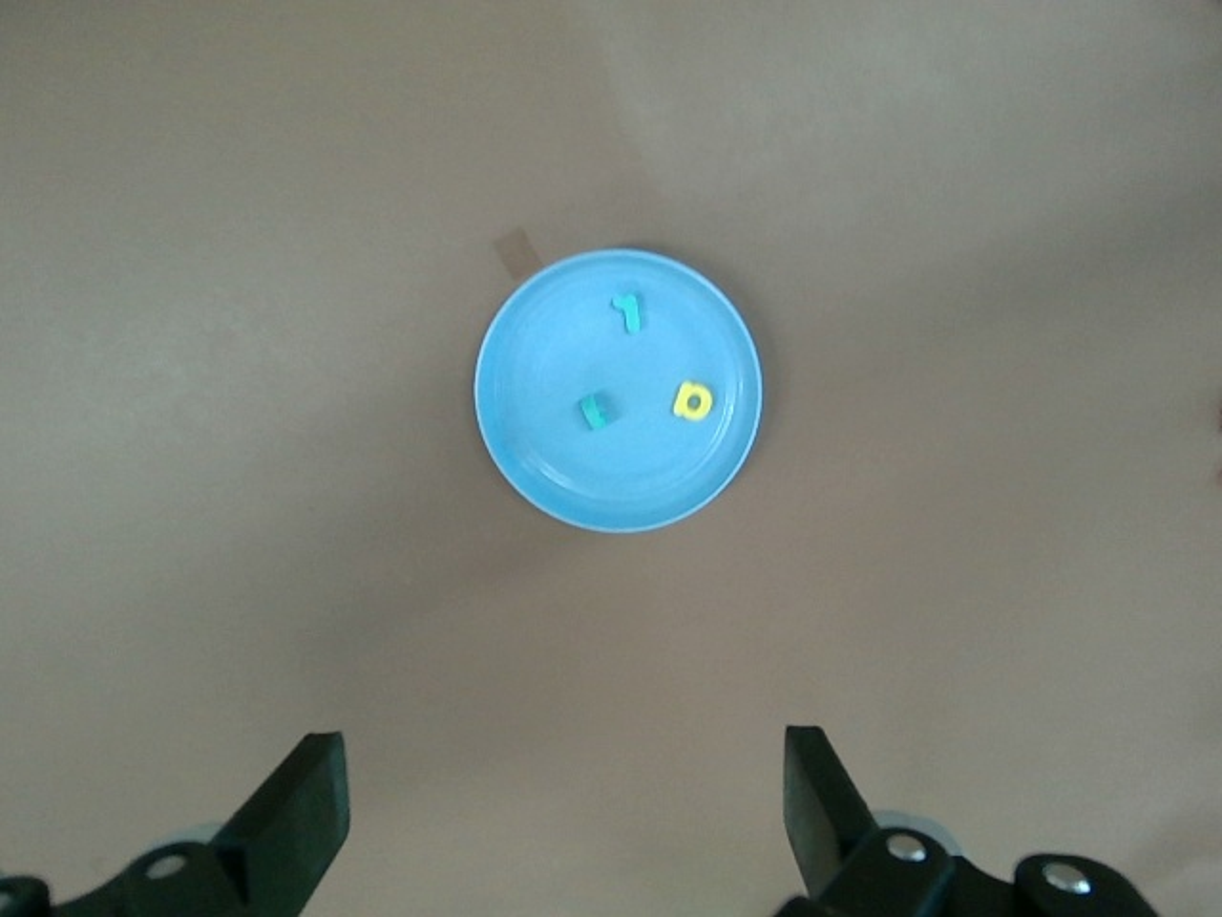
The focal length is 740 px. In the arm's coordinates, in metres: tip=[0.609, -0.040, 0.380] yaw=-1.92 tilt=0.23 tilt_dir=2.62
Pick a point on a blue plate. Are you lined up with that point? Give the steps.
Blue plate: pixel (617, 371)
Where the gripper would land: (622, 387)
Offset right in the image ≈ -0.003 m
Offset up in the image ≈ 0.011 m
Image right, in the arm's axes = (cos(yaw), sin(yaw)) = (cos(-1.92), sin(-1.92)) = (-0.342, -0.940)
Image up, in the arm's axes = (-sin(yaw), cos(yaw)) = (0.940, -0.342)
Move = offset right · image right + offset up · image up = -0.003 · (-0.342, -0.940) + 0.011 · (0.940, -0.342) = (0.011, -0.001) m
Target = tip + move = (0.609, -0.040) + (0.011, -0.001) = (0.620, -0.041) m
Distance to move = √(0.011² + (-0.001)²) = 0.011 m
Lined up (within 0.02 m)? 0.011 < 0.02, so yes
